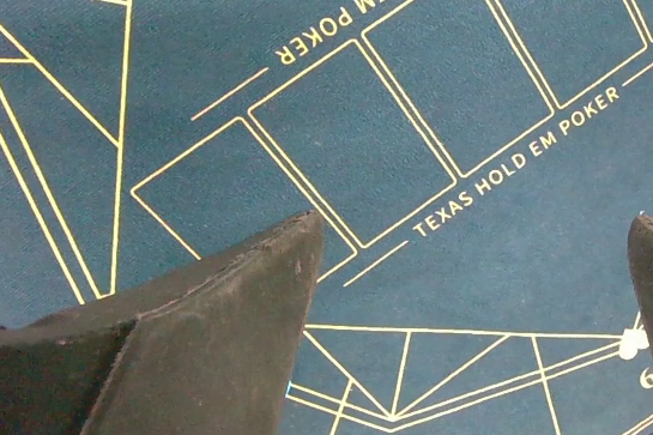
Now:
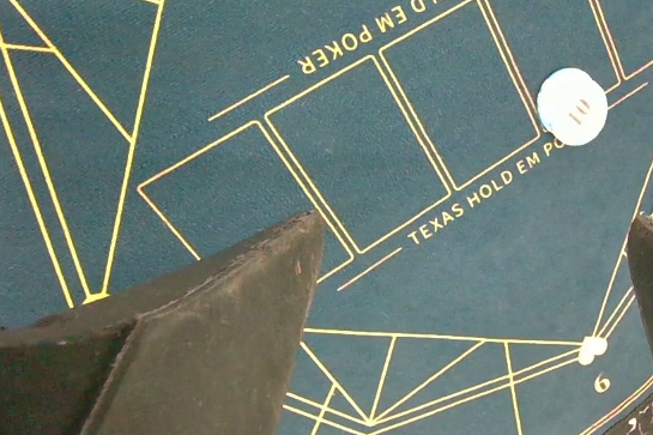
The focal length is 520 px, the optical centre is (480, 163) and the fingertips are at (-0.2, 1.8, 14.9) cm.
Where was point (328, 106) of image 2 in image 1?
[313, 96]
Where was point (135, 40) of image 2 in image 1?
[109, 44]
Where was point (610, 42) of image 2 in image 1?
[631, 1]
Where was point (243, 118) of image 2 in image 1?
[226, 115]
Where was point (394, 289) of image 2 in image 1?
[404, 283]
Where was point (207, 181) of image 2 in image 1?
[198, 181]
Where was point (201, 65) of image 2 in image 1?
[177, 64]
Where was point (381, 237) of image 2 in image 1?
[384, 231]
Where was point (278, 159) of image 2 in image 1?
[267, 155]
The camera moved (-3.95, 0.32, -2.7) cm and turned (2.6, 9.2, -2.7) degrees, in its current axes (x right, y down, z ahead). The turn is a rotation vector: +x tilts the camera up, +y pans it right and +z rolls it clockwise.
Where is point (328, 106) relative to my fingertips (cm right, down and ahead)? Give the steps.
Match in image 1: (313, 96)
Lens distortion: small
Without the rotation = (313, 96) rotated by (-2.6, -9.2, 2.7) degrees = (219, 106)
Disparity in x = 219 - 328 = -109 px
Pixels from centre = 219 - 480 = -261 px
Depth = (focal length * move right - pixels from centre * move ahead) / disparity = (520 * (-3.95) - (-261) * (-2.7)) / (-109) = (-2054 - 704.7) / (-109) = -2758.7 / (-109) = 25.3 cm
Right of the camera = (x - centre x) * depth / focal length = (328 - 480) * 25.3 / 520 = -7.4 cm
Down from the camera = (y - centre y) * depth / focal length = (106 - 163) * 25.3 / 520 = -2.8 cm
From the fingertips = (right, down, depth) - fingertips = (-7.4, -2.8, 25.3) - (-0.2, 1.8, 14.9) = (-7.2, -4.6, 10.4) cm
Between the fingers? no
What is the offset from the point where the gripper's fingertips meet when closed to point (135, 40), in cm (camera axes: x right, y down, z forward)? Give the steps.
Match in image 1: (109, 44)
Lens distortion: small
Without the rotation = (109, 44) rotated by (-2.6, -9.2, 2.7) degrees = (-23, 32)
Disparity in x = -23 - 135 = -158 px
Pixels from centre = -23 - 480 = -503 px
Depth = (focal length * move right - pixels from centre * move ahead) / disparity = (520 * (-3.95) - (-503) * (-2.7)) / (-158) = (-2054 - 1358.1) / (-158) = -3412.1 / (-158) = 21.6 cm
Right of the camera ~ -14.5 cm
Down from the camera ~ -5.2 cm
From the fingertips = (right, down, depth) - fingertips = (-14.5, -5.2, 21.6) - (-0.2, 1.8, 14.9) = (-14.3, -7.0, 6.7) cm
Between the fingers? no
